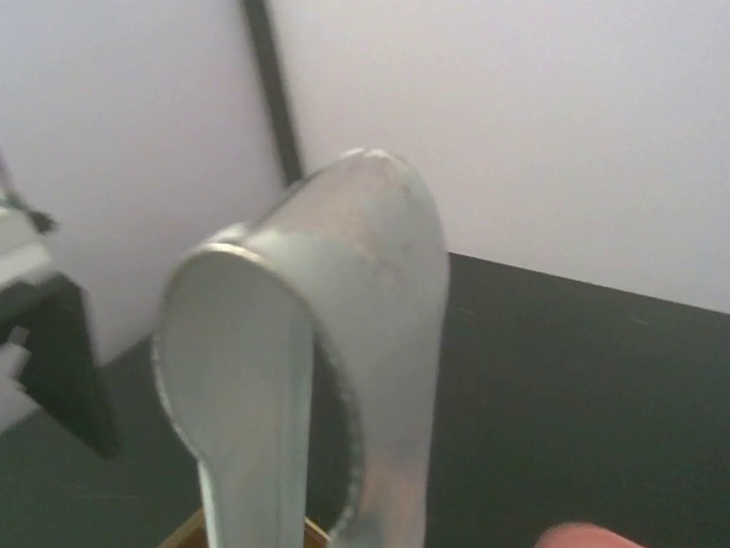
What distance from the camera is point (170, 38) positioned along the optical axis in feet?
2.245

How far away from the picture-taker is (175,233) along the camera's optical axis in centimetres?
75.2

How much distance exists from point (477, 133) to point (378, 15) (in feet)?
0.625

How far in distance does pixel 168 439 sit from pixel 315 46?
1.817 ft

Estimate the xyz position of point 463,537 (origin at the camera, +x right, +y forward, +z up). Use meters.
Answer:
(0.070, 0.391, -0.190)

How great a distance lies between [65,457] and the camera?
50.9cm

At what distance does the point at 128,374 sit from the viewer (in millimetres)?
615

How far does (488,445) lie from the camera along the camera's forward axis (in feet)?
1.507

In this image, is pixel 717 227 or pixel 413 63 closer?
pixel 717 227

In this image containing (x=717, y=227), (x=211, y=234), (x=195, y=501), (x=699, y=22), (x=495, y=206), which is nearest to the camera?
(x=195, y=501)

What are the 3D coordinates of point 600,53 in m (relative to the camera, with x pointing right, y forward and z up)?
(0.224, 0.541, 0.212)

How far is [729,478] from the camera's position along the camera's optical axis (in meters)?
0.410

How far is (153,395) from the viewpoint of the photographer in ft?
1.887

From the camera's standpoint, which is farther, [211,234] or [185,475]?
[211,234]

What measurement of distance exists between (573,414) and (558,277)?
225 mm

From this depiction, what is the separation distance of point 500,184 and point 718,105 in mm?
229

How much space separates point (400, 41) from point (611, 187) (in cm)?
29.8

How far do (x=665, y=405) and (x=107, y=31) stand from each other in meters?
0.710

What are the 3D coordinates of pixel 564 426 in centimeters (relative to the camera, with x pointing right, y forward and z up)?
(16.6, 46.7, -12.9)

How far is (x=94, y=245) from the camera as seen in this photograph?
0.663 metres

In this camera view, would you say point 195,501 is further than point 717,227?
No

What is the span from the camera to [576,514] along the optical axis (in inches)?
15.63

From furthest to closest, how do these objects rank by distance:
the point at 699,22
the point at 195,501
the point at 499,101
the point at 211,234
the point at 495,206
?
the point at 211,234, the point at 495,206, the point at 499,101, the point at 699,22, the point at 195,501
